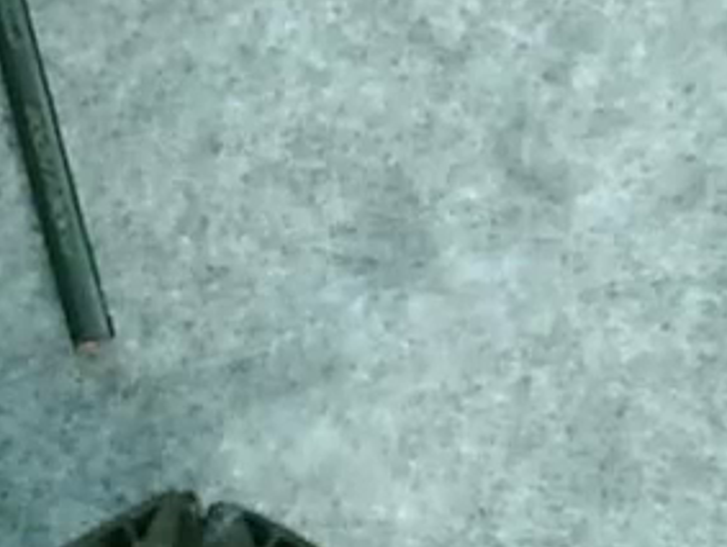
Depth reading at pixel x=191, y=80?
0.148 m
Pixel x=111, y=489 is how far from pixel x=242, y=358?
0.023 m
I want to know how far pixel x=725, y=75 is from the camera.
0.158 m
If I'm looking through this camera, how far away is pixel x=255, y=188?
0.147 m
Length of the straight line joining pixel x=414, y=147 and pixel x=191, y=80?
0.030 m
What's the distance from my viewpoint to pixel x=111, y=489?
0.138 m
In this picture, how far from the camera is pixel x=414, y=147?
0.150 m
